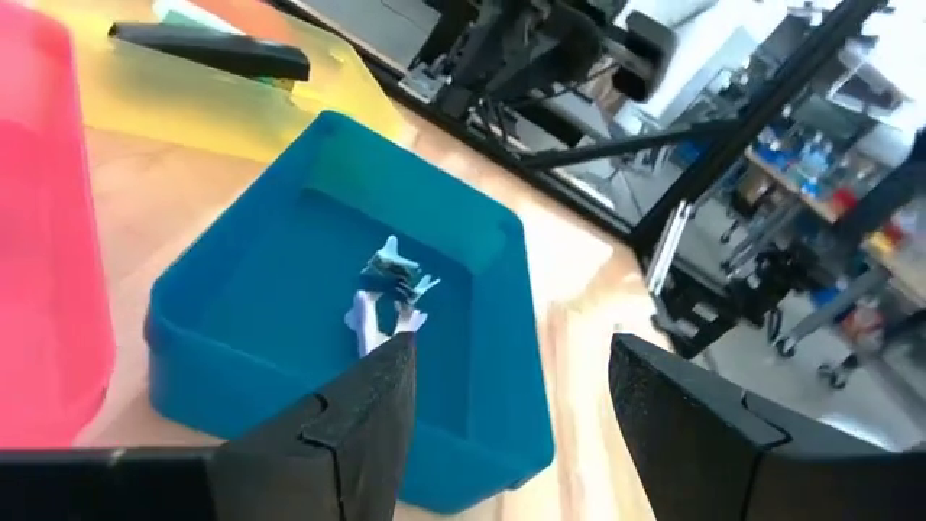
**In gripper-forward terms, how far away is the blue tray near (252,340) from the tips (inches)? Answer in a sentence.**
The approach depth from the fingertips to the blue tray near (252,340) is about 5 in.

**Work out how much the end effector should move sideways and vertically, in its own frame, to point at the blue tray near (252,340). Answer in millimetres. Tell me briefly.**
Move the gripper 127 mm left and 70 mm down.

